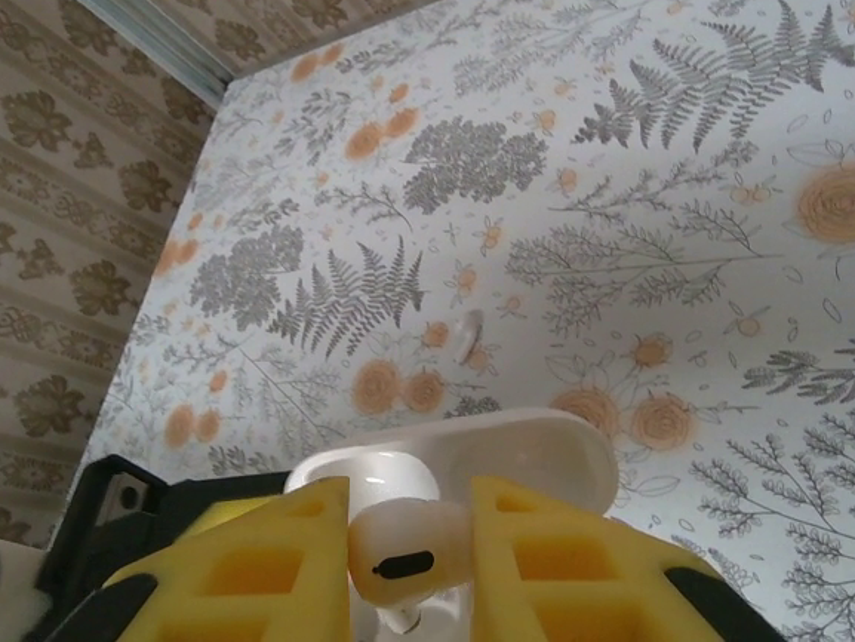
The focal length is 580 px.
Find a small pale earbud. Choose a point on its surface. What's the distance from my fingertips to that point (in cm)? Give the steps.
Where the fingertips would meet: at (408, 506), depth ≈ 9.3 cm
Small pale earbud: at (408, 544), depth ≈ 8.2 cm
Forward = object depth - fingertip depth = 8.2 - 9.3 = -1.1 cm
Right of the fingertips ≈ 0.0 cm
Down from the fingertips ≈ 0.1 cm
Straight-line distance = √(forward² + right² + down²) = √((-1.1)² + 0.0² + 0.1²) = 1.1 cm
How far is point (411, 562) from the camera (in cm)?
8.2
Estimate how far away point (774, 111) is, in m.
0.325
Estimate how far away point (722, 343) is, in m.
0.292
